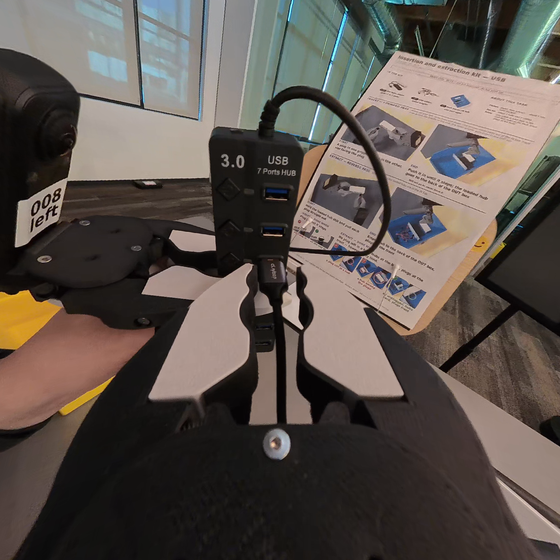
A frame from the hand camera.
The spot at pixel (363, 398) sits 63 millimetres from the camera.
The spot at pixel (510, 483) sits 375 millimetres from the camera.
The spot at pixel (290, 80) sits 3888 millimetres from the camera.
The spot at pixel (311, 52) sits 3933 millimetres from the camera.
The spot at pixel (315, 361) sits 73 millimetres from the camera.
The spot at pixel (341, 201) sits 425 millimetres from the camera.
